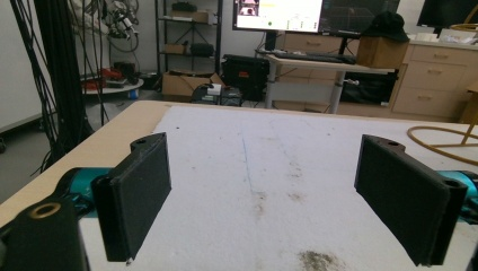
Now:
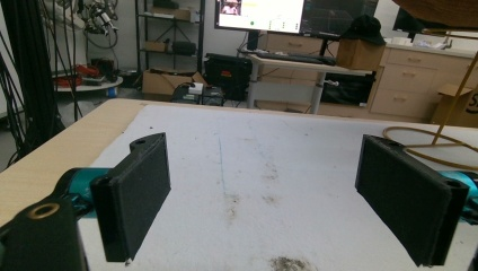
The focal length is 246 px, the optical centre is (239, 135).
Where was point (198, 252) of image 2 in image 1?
[230, 244]
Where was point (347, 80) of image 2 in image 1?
[368, 79]
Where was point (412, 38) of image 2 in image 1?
[438, 34]
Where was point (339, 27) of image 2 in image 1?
[360, 25]
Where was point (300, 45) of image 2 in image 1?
[318, 44]
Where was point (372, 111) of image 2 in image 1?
[395, 110]
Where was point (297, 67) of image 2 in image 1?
[315, 66]
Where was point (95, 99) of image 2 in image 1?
[118, 101]
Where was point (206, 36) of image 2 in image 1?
[224, 38]
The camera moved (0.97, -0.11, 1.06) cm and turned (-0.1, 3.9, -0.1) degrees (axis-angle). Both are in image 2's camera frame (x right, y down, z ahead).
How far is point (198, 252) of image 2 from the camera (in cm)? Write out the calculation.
Same point in image 1: (230, 244)
Lens distortion: small
Without the rotation = (230, 244) rotated by (0.1, -3.9, 0.1) degrees = (213, 244)
Disparity in x = 213 - 198 = 15 px
Pixels from centre = 213 - 239 = -26 px
Depth = (focal length · move right - pixels from centre · move ahead) / disparity = (246 · 0.97 - (-26) · 1.06) / 15 = (238.62 - (-27.56)) / 15 = 266.18 / 15 = 17.7 cm
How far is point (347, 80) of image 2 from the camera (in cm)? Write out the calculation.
Same point in image 1: (368, 79)
Lens distortion: small
Without the rotation = (368, 79) rotated by (0.1, -3.9, 0.1) degrees = (347, 81)
Disparity in y = 81 - 80 = 1 px, too small to triangulate
Depth ≈ 271.2 cm
